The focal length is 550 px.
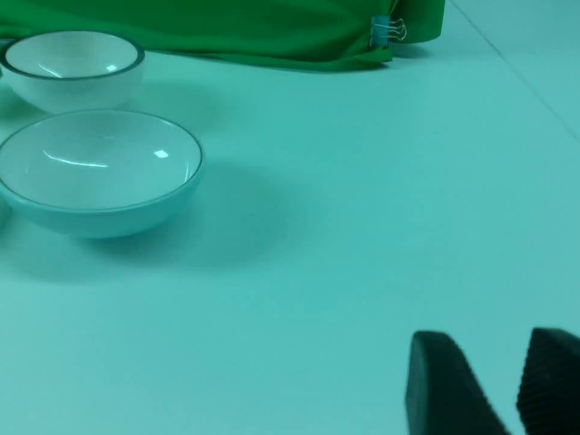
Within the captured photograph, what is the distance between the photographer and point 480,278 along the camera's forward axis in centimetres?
35.6

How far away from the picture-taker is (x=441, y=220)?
1.336 feet

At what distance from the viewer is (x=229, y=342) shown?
11.61 inches

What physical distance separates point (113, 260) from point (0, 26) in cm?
40.6

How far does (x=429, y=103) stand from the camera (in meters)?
0.579

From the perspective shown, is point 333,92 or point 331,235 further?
point 333,92

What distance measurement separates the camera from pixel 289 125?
511 millimetres

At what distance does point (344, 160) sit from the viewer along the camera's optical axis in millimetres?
466

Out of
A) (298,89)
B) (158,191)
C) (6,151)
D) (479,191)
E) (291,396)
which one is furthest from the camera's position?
(298,89)

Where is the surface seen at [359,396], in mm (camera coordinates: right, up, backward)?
(35, -90, -274)

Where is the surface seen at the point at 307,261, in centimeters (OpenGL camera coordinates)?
(1.1, -2.9, -35.5)

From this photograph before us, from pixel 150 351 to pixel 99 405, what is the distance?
0.123 ft

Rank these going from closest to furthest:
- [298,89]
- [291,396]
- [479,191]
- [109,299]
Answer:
[291,396]
[109,299]
[479,191]
[298,89]

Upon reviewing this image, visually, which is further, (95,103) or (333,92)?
(333,92)

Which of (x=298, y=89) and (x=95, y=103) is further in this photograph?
(x=298, y=89)

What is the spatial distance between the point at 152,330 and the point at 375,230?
171mm

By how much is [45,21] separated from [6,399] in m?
0.477

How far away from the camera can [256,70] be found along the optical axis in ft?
2.000

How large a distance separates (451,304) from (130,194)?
9.21 inches

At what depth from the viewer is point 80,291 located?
0.317 meters

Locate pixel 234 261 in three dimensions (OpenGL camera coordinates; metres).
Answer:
(-0.035, -0.028, -0.349)

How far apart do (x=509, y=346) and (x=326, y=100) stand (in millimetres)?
328

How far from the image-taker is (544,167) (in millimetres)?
487
